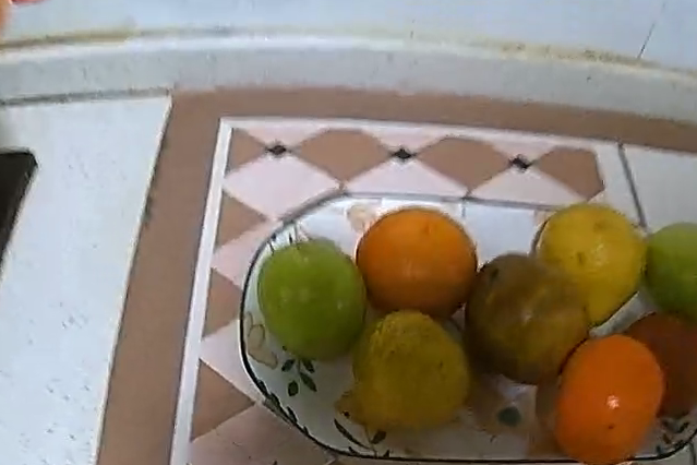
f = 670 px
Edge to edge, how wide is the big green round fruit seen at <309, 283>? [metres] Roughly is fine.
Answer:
0.05
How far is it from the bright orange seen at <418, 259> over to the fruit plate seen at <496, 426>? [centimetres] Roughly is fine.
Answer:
10
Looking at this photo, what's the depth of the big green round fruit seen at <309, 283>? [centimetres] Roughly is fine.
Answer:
32
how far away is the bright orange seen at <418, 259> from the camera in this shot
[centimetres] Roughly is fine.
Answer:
33
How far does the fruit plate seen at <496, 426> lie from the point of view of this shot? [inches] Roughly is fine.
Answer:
13
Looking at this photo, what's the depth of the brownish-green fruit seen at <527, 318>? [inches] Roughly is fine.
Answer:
12
